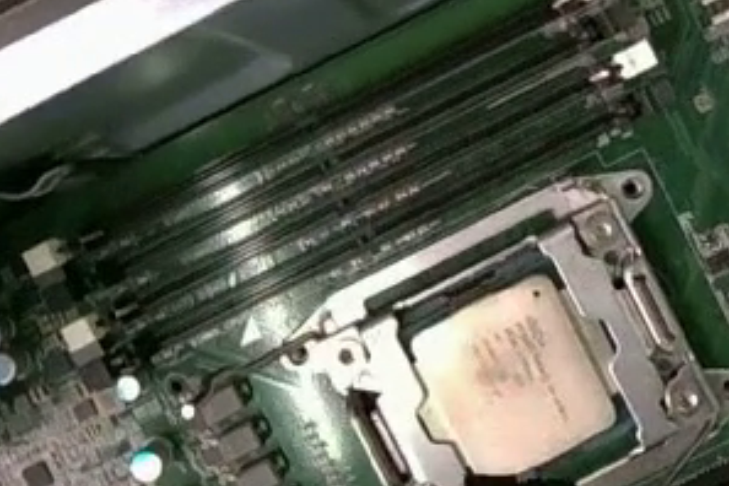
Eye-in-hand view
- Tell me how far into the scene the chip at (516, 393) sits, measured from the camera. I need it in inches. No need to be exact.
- 9 inches
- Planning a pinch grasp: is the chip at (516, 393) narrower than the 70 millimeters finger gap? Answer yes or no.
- Yes
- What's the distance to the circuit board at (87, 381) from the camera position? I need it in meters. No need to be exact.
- 0.23 meters
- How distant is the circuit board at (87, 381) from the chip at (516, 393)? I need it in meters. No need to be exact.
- 0.10 meters
